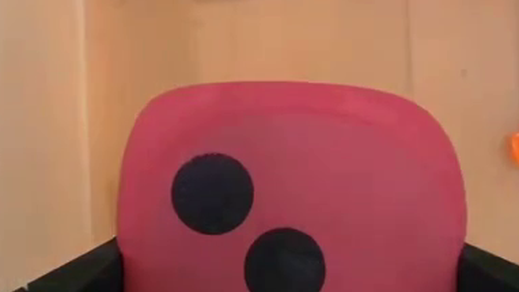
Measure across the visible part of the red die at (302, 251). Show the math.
True span: about 7.0 cm
Edge pixels: (122, 251), (459, 251)
Apparent span = 459 - 122 = 337 px
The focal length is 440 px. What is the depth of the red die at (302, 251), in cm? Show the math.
Depth = focal length * true span / apparent span = 440 * 7.0 / 337 = 9.1 cm
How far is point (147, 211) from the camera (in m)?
0.091
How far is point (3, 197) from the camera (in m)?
0.196
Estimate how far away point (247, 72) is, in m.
0.188
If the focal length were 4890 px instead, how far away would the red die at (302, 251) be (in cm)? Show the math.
Depth = focal length * true span / apparent span = 4890 * 7.0 / 337 = 101.6 cm
